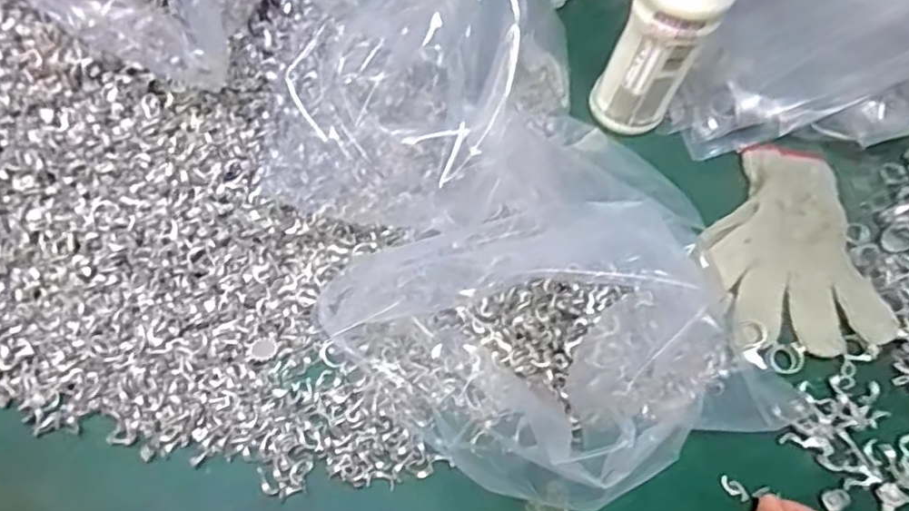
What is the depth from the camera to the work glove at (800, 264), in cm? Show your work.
Edge pixels: (743, 152), (832, 358)
Real size across the line of sight ≈ 17.7 cm
Size in pixels = √((832 - 743)² + (358 - 152)²) = 224 px
Focal length ≈ 630 px
Distance = focal length · real size / size in pixels = 630 · 17.7 / 224 = 49.8 cm
